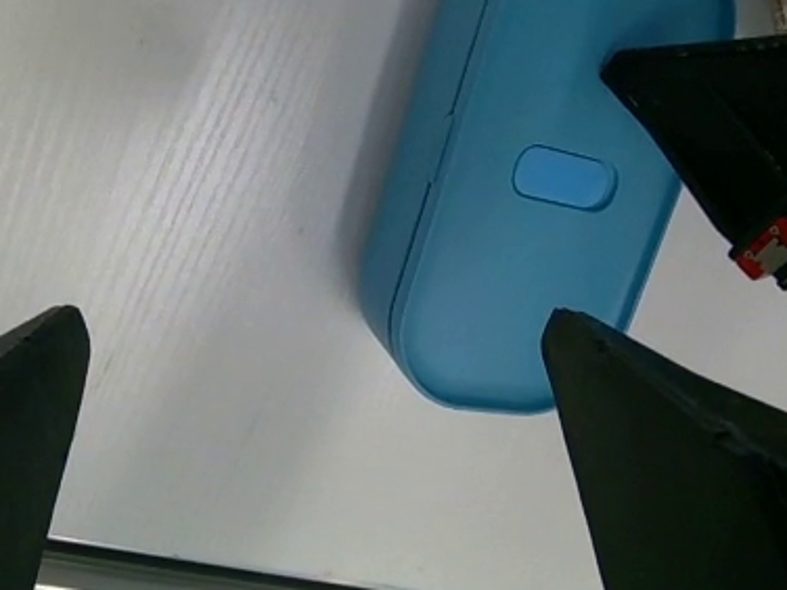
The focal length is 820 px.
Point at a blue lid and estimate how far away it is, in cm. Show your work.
Position in the image: (541, 214)
Endpoints: (411, 113), (672, 202)
Span in the image = sqrt((672 - 411)^2 + (202 - 113)^2) = 276 px
Actual span: about 10.7 cm
Depth = focal length * actual span / span in the image = 820 * 10.7 / 276 = 31.8 cm
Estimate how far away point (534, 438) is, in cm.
39.6
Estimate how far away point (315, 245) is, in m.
0.326
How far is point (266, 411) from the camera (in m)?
0.344
